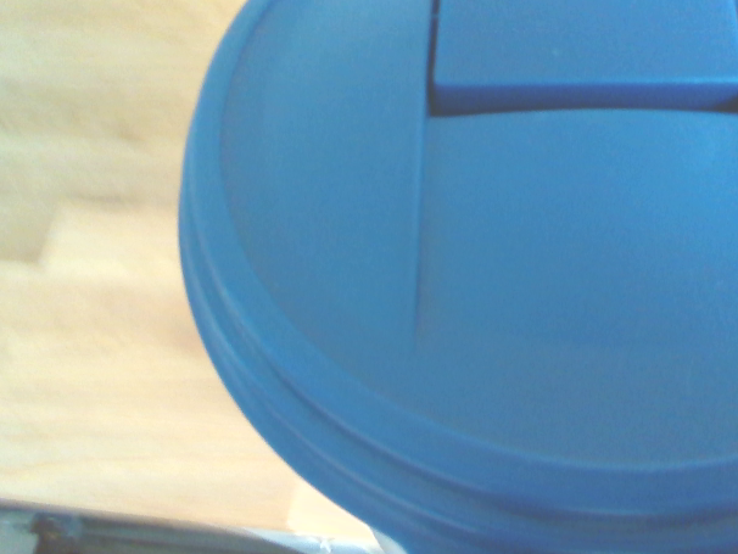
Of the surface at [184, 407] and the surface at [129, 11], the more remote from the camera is the surface at [129, 11].
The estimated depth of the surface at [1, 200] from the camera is 52.2 centimetres.
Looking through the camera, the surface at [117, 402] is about 46.3 centimetres away.
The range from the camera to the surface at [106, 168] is 52.5 centimetres.
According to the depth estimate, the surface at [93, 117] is 54.2 centimetres from the camera.
